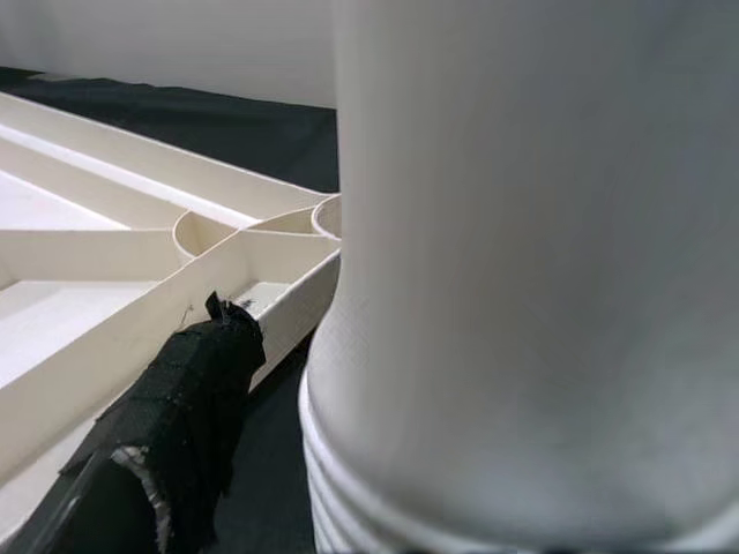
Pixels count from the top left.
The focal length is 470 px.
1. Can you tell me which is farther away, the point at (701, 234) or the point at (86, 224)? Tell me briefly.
The farther one is the point at (86, 224).
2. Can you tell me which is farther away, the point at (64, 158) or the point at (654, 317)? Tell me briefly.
The farther one is the point at (64, 158).
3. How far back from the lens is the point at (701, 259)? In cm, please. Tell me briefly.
6.9 cm.
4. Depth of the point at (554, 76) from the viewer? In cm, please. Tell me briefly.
6.3 cm, roughly.
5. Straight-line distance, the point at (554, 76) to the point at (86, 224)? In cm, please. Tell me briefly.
About 34.0 cm, straight-line.
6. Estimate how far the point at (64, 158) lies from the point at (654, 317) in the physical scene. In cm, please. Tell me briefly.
Around 40.3 cm, point to point.
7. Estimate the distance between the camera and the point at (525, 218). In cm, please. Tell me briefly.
The depth is 7.0 cm.
